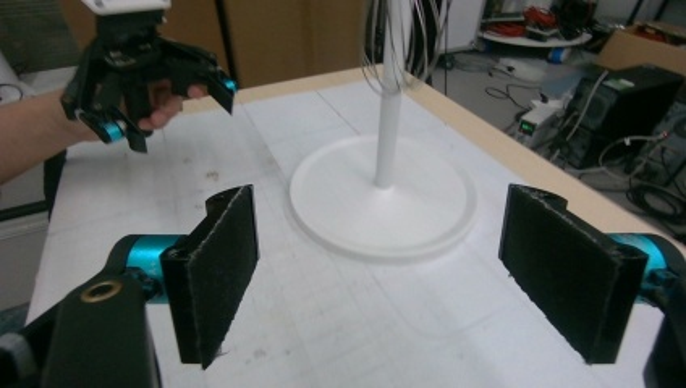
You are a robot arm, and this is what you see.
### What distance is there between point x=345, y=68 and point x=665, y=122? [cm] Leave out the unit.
147.3

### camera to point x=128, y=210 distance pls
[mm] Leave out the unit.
377

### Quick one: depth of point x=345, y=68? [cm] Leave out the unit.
204.8

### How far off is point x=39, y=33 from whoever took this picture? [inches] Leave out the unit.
80.0

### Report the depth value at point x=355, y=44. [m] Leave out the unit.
1.984

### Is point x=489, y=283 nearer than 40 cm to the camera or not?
yes

